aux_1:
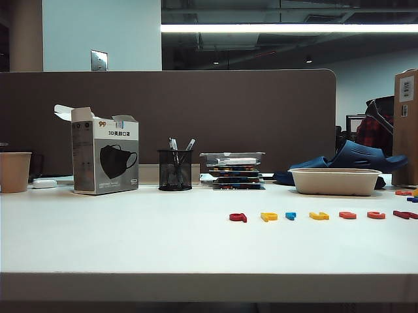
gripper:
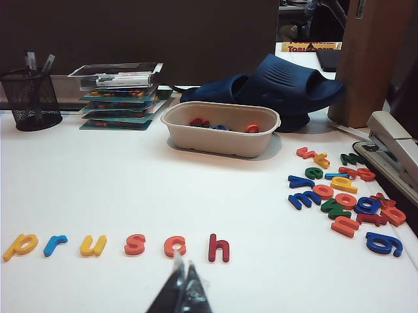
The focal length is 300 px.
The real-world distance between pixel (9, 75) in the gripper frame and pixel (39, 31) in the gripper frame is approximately 18.8 cm.
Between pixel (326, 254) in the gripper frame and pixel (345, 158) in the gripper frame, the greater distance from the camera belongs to pixel (345, 158) in the gripper frame.
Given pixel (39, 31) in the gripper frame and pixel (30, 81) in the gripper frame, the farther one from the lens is pixel (39, 31) in the gripper frame.
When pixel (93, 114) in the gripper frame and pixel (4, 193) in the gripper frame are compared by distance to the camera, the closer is pixel (4, 193) in the gripper frame.
